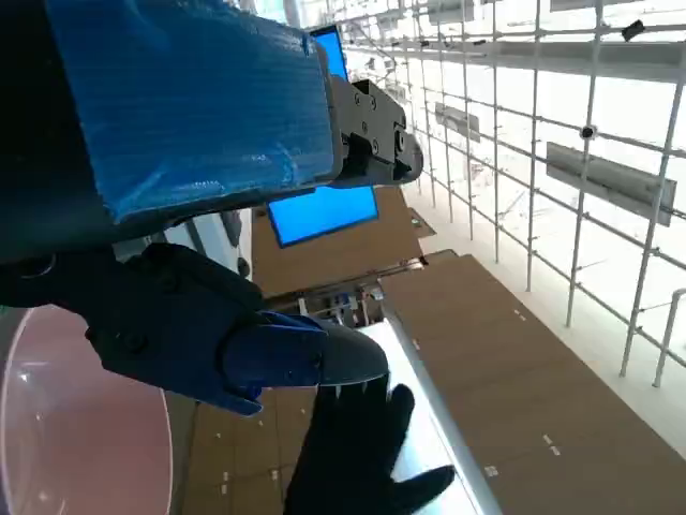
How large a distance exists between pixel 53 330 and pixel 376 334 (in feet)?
11.031

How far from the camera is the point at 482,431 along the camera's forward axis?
86.63 inches

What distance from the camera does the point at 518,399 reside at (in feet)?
7.588

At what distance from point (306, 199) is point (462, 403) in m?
1.683

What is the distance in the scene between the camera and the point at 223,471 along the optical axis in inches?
89.24

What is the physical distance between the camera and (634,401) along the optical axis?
253.4cm

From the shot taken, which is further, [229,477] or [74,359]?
[229,477]

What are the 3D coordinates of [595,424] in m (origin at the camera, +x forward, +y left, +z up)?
(2.097, -1.279, -0.827)

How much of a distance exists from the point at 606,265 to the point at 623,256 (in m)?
0.177

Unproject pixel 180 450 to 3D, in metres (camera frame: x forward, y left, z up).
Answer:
(2.287, 0.882, -1.040)

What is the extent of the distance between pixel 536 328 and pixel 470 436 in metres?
0.940

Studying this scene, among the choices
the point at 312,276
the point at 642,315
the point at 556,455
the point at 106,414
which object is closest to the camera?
the point at 106,414

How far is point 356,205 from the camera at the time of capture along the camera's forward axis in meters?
1.340

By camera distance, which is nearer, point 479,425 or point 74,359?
point 74,359

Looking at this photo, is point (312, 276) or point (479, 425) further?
point (312, 276)

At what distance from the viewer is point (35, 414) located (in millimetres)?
266

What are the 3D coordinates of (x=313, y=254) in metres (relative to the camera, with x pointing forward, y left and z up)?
(4.013, 0.267, 0.051)

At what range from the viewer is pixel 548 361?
2499 mm

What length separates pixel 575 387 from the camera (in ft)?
7.552

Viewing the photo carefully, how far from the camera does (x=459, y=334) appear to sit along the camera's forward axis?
9.391 ft

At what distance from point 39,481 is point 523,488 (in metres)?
2.157

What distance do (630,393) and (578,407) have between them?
0.677m

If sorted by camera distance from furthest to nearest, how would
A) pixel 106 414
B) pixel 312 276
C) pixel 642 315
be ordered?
pixel 312 276 → pixel 642 315 → pixel 106 414
